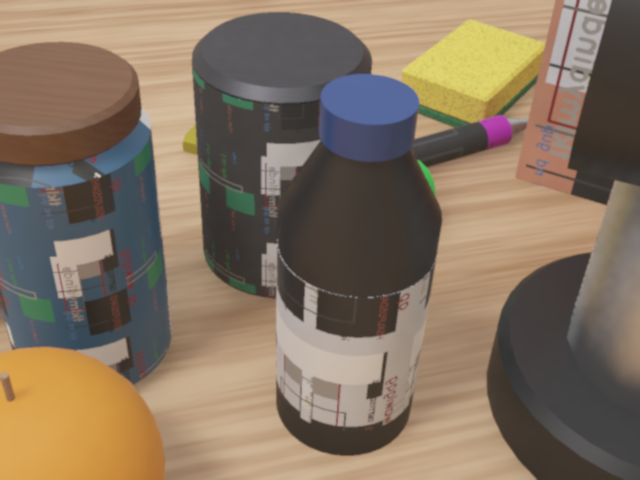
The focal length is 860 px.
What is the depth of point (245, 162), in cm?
34.4
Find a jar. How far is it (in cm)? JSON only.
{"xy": [80, 209], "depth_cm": 28.2}
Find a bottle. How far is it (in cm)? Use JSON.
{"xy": [355, 271], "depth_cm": 26.9}
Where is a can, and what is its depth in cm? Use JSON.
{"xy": [260, 130], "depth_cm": 33.3}
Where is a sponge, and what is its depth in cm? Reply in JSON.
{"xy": [474, 74], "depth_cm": 51.0}
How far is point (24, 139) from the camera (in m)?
0.264
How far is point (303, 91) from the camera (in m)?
0.326
